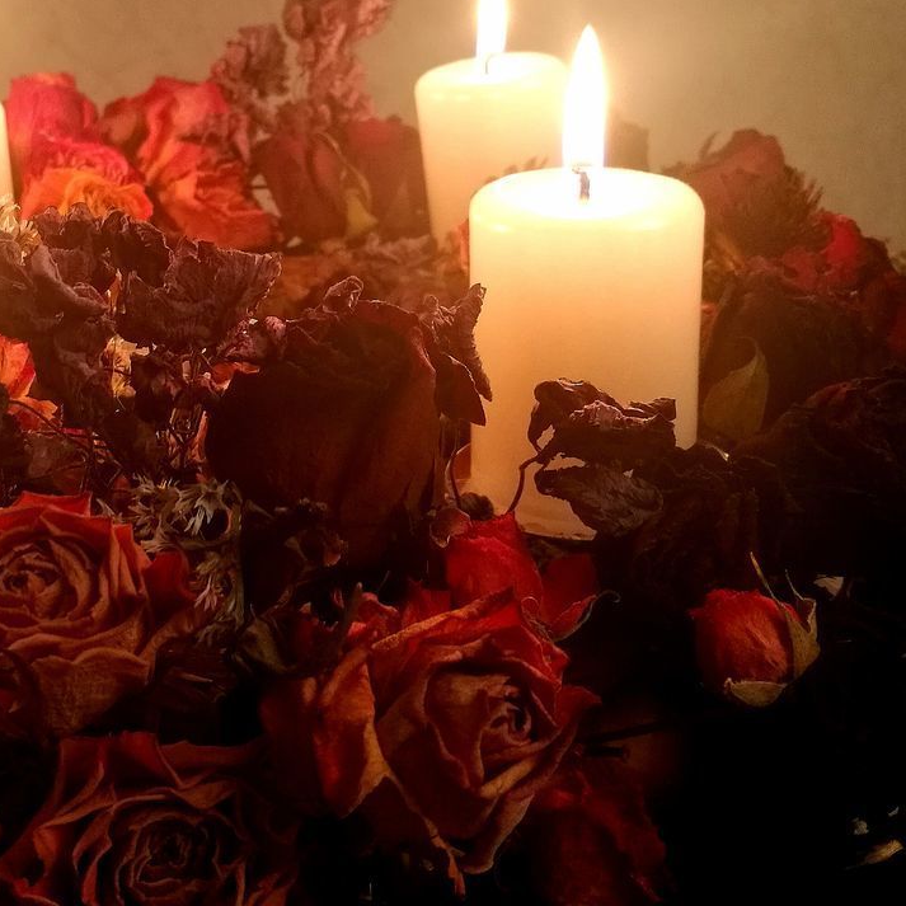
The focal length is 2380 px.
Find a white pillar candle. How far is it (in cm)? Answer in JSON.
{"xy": [583, 292], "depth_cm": 51.9}
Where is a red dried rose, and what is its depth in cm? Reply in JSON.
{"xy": [435, 730], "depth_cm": 41.2}
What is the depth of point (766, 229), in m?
0.593
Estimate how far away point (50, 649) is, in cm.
41.1
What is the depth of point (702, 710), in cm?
45.3
